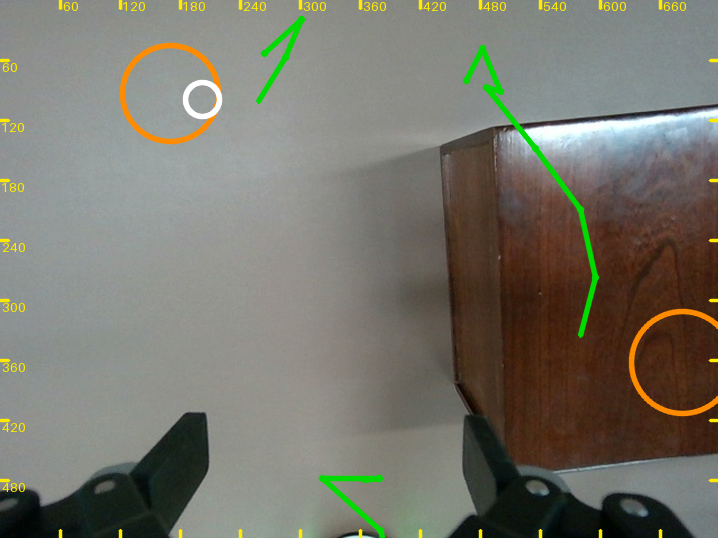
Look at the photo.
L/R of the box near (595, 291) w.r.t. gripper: Right
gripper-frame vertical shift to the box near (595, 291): Up: 2.4 cm
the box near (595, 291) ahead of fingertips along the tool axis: 24.1 cm
